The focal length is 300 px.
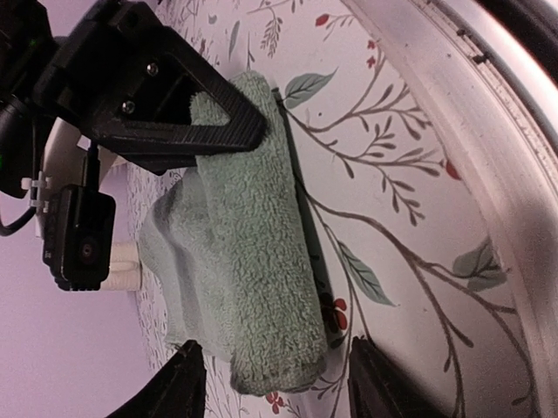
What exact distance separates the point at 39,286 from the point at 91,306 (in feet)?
0.444

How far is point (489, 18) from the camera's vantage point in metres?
0.068

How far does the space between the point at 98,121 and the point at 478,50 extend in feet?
0.518

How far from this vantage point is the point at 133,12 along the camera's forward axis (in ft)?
0.353

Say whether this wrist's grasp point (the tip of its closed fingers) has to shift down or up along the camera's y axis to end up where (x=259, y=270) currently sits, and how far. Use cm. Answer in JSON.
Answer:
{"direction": "up", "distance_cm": 3.0}

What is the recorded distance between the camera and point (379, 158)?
0.296ft

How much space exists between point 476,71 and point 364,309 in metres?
0.088

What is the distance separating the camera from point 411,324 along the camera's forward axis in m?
0.078

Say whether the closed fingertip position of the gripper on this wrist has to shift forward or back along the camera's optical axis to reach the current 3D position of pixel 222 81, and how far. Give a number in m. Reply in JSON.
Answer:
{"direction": "forward", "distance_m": 0.025}

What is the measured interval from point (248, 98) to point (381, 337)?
10.7cm

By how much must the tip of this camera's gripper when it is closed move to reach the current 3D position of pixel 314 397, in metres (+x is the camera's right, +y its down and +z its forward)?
(0.016, 0.035, 0.020)

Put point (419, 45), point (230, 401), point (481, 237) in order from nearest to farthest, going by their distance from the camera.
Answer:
point (481, 237)
point (419, 45)
point (230, 401)

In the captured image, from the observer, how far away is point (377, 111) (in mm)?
90

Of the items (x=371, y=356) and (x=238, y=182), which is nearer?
(x=371, y=356)

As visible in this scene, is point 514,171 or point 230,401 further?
point 230,401

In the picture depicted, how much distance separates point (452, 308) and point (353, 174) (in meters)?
0.054

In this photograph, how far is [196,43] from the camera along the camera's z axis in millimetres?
257

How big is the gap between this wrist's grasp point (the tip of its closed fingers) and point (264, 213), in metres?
0.050

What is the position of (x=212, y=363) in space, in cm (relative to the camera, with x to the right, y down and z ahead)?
(-5.2, 13.0, 21.5)

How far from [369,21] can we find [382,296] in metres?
0.099

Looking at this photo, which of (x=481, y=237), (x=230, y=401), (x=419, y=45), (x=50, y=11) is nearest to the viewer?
(x=481, y=237)

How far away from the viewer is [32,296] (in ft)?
1.607

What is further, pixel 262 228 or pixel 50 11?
pixel 50 11

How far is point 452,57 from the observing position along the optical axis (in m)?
0.081

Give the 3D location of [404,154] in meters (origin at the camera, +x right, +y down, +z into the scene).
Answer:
(0.038, -0.015, 0.082)

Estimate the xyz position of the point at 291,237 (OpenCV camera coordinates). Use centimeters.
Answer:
(0.5, 1.1, 10.5)

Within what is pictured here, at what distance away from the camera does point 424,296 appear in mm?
76
